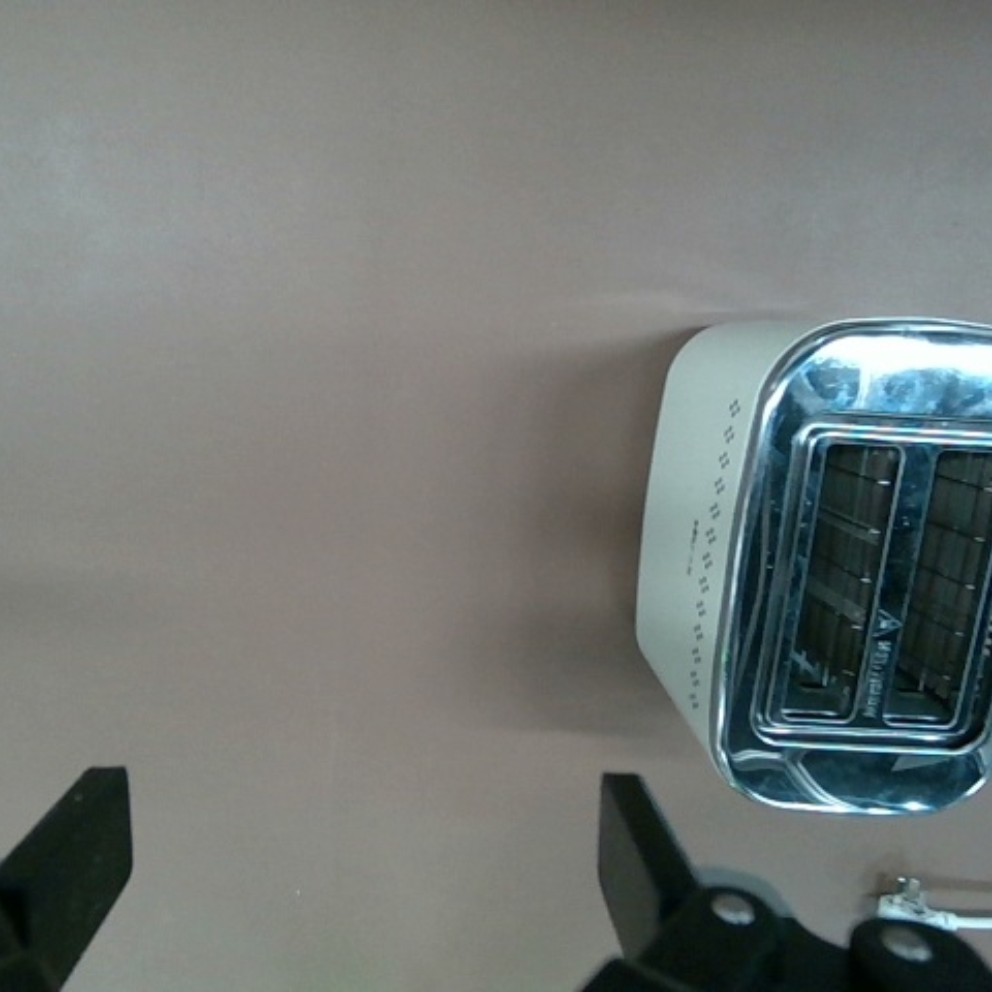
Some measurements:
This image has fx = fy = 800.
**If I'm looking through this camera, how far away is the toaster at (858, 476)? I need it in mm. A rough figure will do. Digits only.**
385

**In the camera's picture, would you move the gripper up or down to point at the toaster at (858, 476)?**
up

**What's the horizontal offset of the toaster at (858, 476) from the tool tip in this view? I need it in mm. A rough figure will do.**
right 223

